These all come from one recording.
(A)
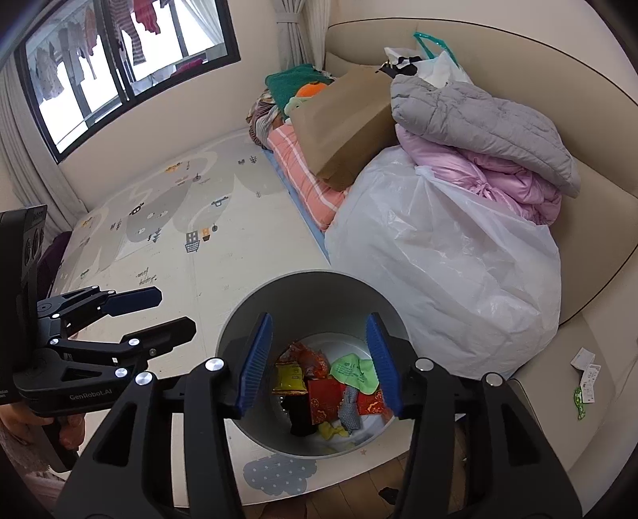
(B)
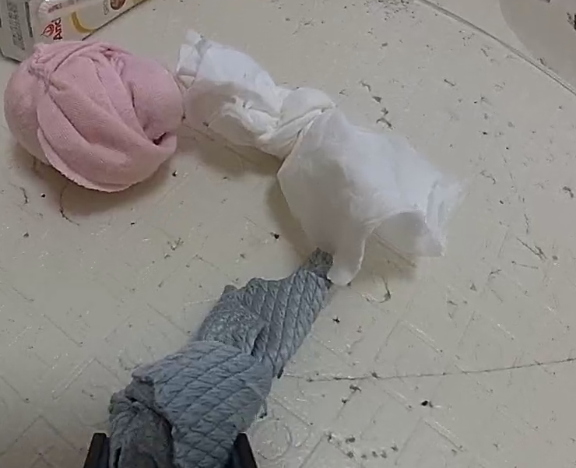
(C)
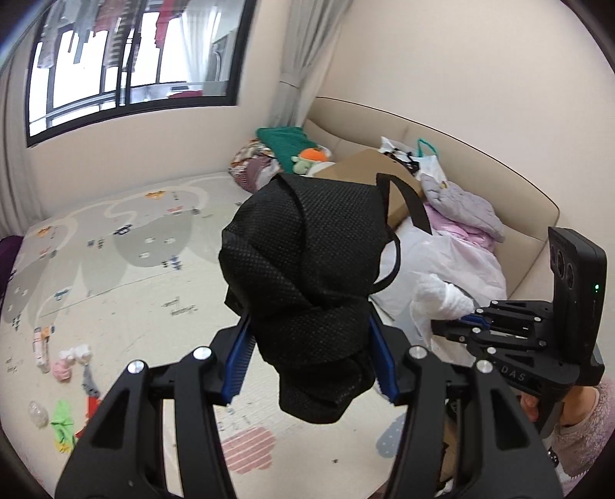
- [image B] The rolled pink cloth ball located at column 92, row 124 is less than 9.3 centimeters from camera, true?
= No.
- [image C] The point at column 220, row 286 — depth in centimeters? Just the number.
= 73.2
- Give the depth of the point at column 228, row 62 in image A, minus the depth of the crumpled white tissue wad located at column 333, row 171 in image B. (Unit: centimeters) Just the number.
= 95.8
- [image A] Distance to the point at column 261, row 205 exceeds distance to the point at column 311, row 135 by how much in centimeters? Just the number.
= 25.9
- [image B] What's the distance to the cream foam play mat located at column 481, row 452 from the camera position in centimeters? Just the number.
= 14.3
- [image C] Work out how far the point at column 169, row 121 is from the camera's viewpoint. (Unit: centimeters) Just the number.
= 110.4
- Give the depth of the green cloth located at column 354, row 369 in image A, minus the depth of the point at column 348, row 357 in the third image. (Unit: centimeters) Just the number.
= 35.6
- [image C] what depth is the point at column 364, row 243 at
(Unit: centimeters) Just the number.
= 9.2
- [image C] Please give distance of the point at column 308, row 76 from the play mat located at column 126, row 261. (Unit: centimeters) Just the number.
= 158.9
